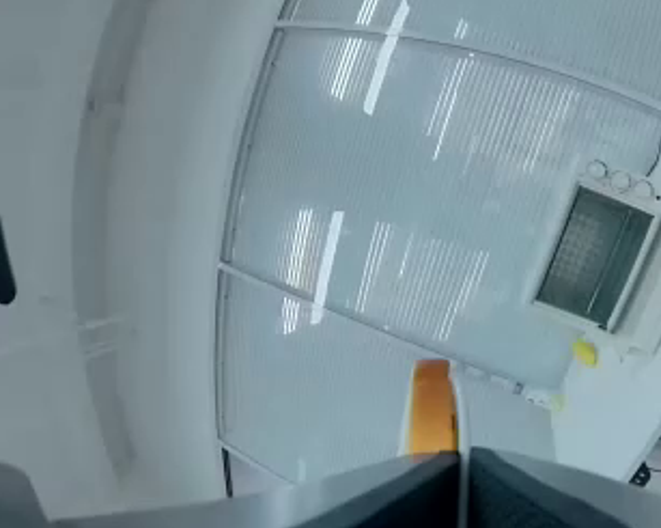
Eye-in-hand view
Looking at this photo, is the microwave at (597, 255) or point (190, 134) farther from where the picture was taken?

Point (190, 134)

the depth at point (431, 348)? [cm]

Approximately 116.5 centimeters

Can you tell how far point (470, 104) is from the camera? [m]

Approximately 0.981 meters

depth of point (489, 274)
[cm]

Approximately 101.4 centimeters

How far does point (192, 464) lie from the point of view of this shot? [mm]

Approximately 2215 millimeters

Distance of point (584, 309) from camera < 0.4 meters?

Nope

